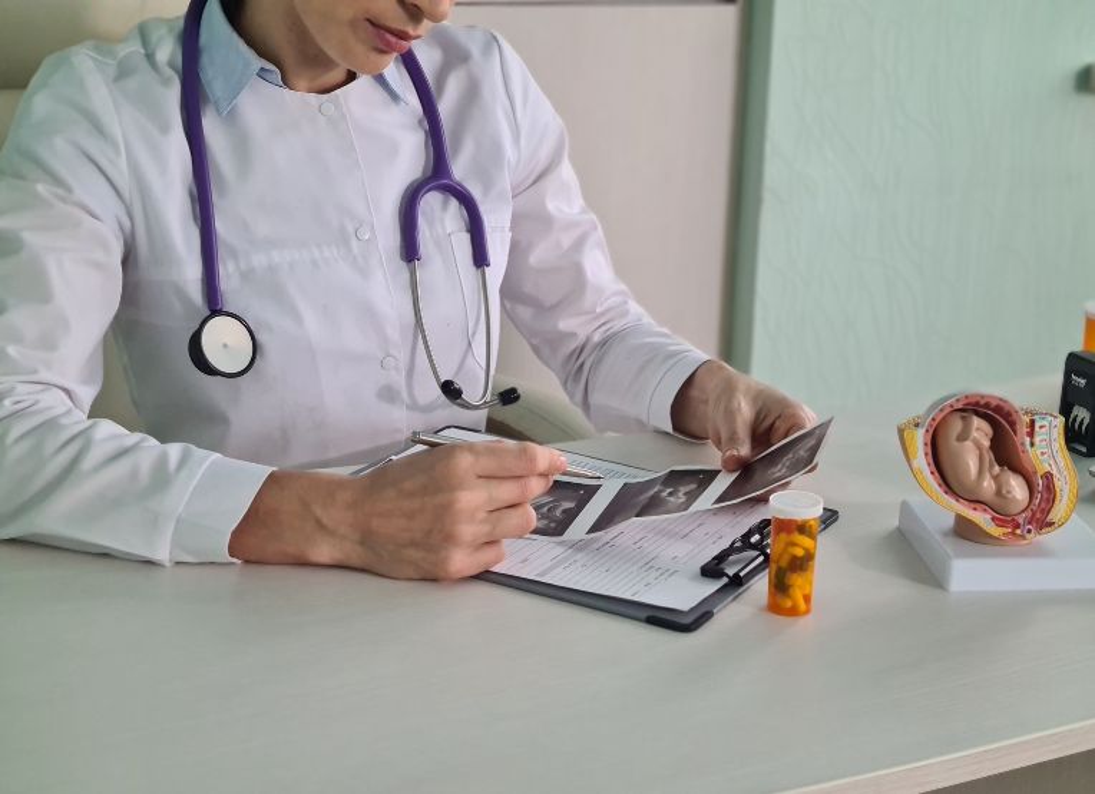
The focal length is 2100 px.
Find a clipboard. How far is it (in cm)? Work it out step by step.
Position in the image: (649, 609)
Edge pixels: (366, 467), (826, 528)
Apparent span = sqrt((826 - 366)**2 + (528 - 467)**2) = 464 px
Actual span ~ 27.3 cm
Distance from the camera = focal length * actual span / apparent span = 2100 * 27.3 / 464 = 123.6 cm
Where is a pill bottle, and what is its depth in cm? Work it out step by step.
Position in the image: (793, 551)
Edge pixels: (789, 616), (797, 490)
Apparent span = sqrt((797 - 789)**2 + (616 - 490)**2) = 126 px
Actual span ~ 7.4 cm
Distance from the camera = focal length * actual span / apparent span = 2100 * 7.4 / 126 = 123.3 cm
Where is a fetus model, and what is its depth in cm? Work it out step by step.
Position in the image: (992, 467)
Edge pixels: (909, 419), (1071, 512)
Apparent span = sqrt((1071 - 909)**2 + (512 - 419)**2) = 187 px
Actual span ~ 11.6 cm
Distance from the camera = focal length * actual span / apparent span = 2100 * 11.6 / 187 = 130.3 cm
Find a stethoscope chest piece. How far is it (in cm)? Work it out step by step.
Position in the image: (224, 346)
Edge pixels: (202, 320), (247, 370)
Apparent span = sqrt((247 - 202)**2 + (370 - 320)**2) = 67 px
Actual span ~ 4.7 cm
Distance from the camera = focal length * actual span / apparent span = 2100 * 4.7 / 67 = 147.3 cm
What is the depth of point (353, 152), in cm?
153.8
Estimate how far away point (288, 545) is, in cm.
128.1
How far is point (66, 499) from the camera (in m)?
1.29
